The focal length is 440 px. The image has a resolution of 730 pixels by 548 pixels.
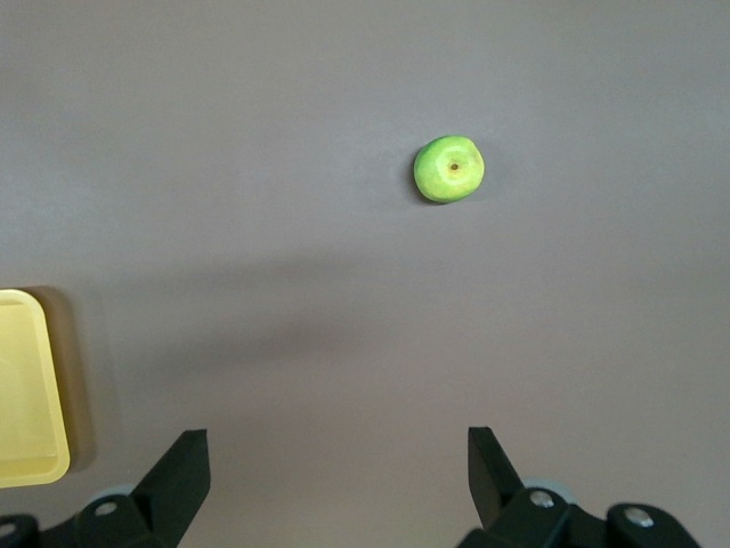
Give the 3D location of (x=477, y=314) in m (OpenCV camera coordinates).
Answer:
(0.150, 0.053, 0.605)

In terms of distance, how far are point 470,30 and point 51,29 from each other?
0.51 metres

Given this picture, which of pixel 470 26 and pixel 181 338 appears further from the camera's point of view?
pixel 181 338

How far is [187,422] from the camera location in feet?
2.01

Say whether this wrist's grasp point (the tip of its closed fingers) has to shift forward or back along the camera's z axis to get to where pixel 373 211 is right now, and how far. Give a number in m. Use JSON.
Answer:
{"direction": "forward", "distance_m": 0.414}

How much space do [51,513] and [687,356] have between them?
937 millimetres

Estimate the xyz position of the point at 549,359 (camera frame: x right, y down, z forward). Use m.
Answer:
(0.256, 0.117, 0.620)

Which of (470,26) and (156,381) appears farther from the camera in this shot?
(156,381)

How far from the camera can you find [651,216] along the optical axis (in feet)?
1.95

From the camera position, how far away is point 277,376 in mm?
606

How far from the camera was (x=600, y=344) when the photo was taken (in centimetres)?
62.0

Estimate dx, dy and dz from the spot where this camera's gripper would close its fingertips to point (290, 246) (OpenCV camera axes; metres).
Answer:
(-0.091, -0.099, 0.416)

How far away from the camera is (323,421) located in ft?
2.03

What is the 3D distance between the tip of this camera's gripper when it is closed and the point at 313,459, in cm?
51.0

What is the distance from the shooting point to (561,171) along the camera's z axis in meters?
0.58

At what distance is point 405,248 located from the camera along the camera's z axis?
1.927 feet

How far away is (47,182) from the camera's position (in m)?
0.55

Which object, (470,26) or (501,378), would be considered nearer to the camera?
(470,26)

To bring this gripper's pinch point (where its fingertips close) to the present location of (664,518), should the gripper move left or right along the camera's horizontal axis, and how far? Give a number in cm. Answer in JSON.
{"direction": "right", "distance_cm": 7.4}

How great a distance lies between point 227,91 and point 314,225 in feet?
0.65

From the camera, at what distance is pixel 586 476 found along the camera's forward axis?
65.1 centimetres

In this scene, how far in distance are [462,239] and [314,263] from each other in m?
0.20

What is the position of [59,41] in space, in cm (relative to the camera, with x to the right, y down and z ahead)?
(-37.3, -28.3, 53.0)

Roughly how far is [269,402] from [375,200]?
1.024 ft

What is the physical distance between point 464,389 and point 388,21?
495mm
